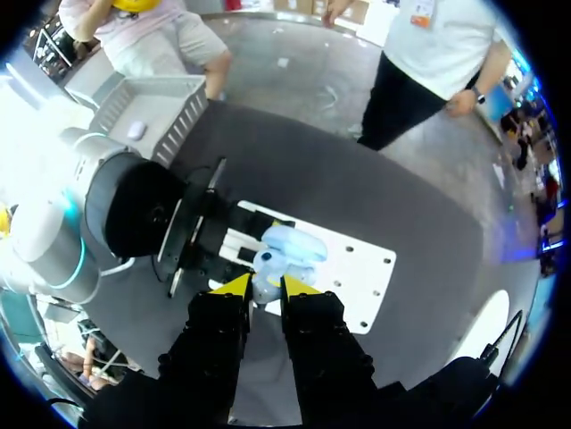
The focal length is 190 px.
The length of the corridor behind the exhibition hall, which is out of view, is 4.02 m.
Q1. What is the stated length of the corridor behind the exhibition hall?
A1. 4.02 m

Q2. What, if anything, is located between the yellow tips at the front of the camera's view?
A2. A small, pale blue-grey object is located between the yellow tips.

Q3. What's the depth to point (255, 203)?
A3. About 31cm

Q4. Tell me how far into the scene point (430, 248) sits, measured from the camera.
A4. About 28cm

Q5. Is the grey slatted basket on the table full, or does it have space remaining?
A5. It has space remaining.

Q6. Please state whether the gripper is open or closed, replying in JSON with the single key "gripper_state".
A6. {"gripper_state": "closed"}

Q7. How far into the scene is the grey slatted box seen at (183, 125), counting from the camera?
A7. About 31cm

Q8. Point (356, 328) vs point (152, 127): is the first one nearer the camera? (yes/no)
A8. Yes

